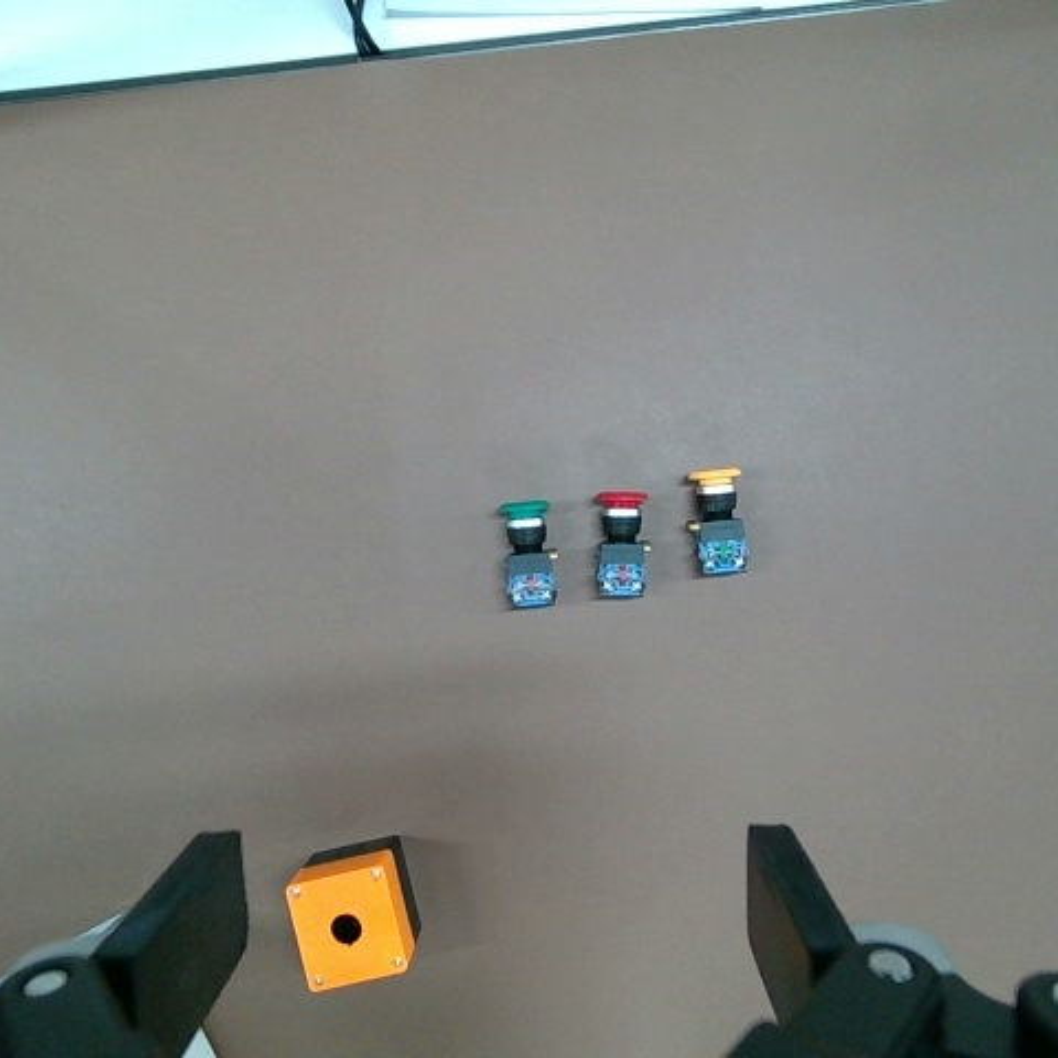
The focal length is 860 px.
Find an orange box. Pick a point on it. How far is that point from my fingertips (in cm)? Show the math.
Where the fingertips would meet: pixel (495, 843), depth ≈ 16.4 cm
Orange box: pixel (353, 909), depth ≈ 59.5 cm
Ahead = object depth - fingertip depth = 59.5 - 16.4 = 43.1 cm
Right of the fingertips ≈ -12.8 cm
Down from the fingertips ≈ 20.5 cm
Straight-line distance = sqrt(ahead^2 + right^2 + down^2) = sqrt(43.1^2 + (-12.8)^2 + 20.5^2) = 49.4 cm
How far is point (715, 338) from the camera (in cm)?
64.8
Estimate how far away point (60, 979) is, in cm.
10.4
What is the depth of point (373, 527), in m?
0.655
